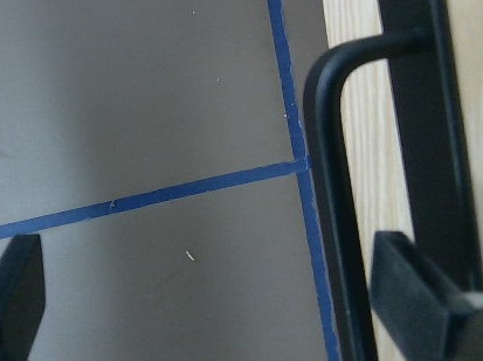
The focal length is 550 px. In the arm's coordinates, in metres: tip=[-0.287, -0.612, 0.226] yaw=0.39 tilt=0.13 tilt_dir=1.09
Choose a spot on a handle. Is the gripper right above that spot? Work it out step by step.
Handle: at (339, 185)
Going straight down, the gripper lands at: (159, 128)
Gap right in the picture ≈ 0.033 m
Gap up in the picture ≈ 0.021 m (measured in the arm's xy plane; from this camera angle, the point appears below the landing spot)
Picture right, in the arm's axes = (cos(yaw), sin(yaw)) = (cos(0.39), sin(0.39)) = (0.925, 0.380)
Picture up, in the arm's axes = (-sin(yaw), cos(yaw)) = (-0.380, 0.925)
Move = gap right · picture right + gap up · picture up = 0.033 · (0.925, 0.380) + 0.021 · (-0.380, 0.925) = (0.023, 0.032) m
Goal = tip + move = (-0.287, -0.612) + (0.023, 0.032) = (-0.264, -0.580) m
Distance to move = √(0.023² + 0.032²) = 0.039 m
Lined up (within 0.02 m)? 0.039 ≥ 0.02, so no
